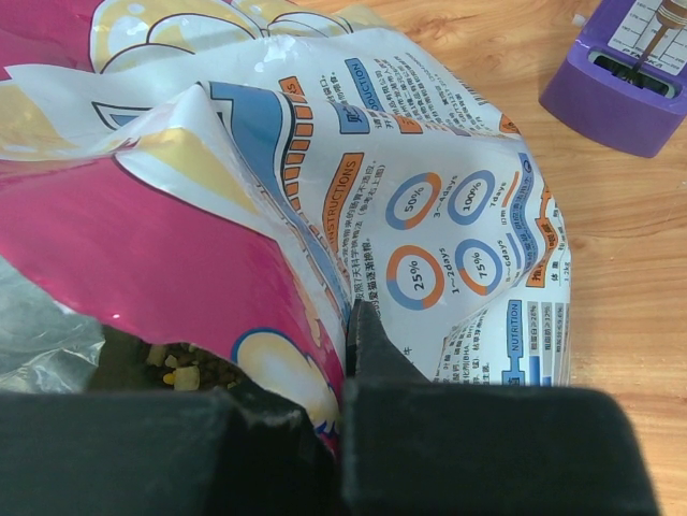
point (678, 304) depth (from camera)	0.31 meters.
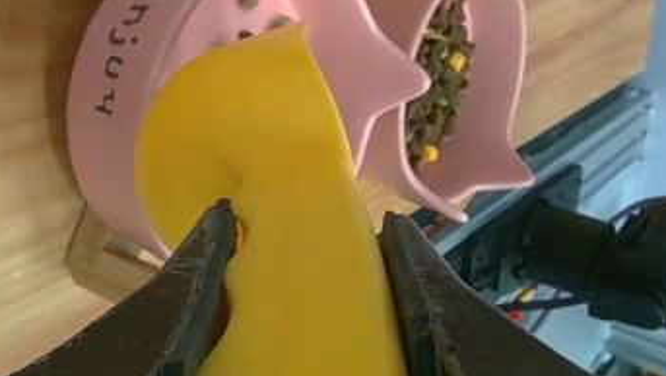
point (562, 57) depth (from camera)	0.66 meters.
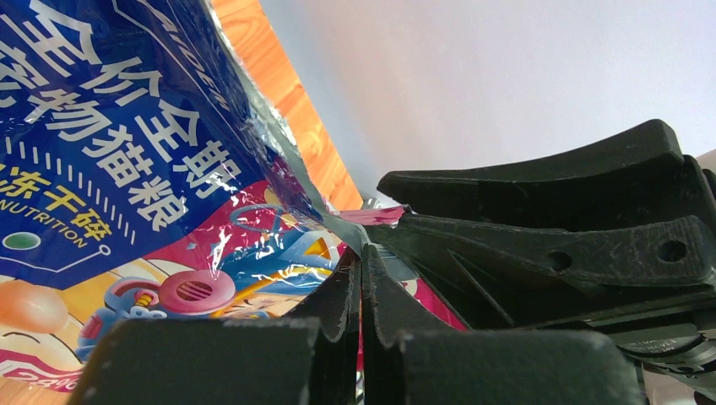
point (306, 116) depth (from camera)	0.58 meters.
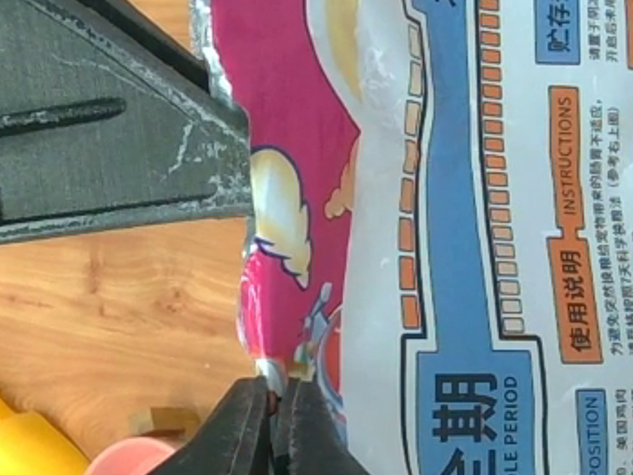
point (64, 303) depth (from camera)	0.62 meters.
